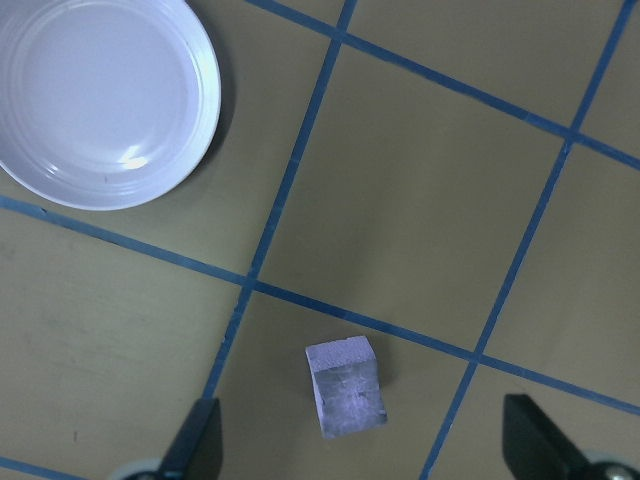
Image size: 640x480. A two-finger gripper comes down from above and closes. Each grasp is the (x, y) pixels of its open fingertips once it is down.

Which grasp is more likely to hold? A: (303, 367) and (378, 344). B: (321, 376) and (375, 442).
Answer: A

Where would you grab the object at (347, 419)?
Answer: [[304, 392], [385, 374]]

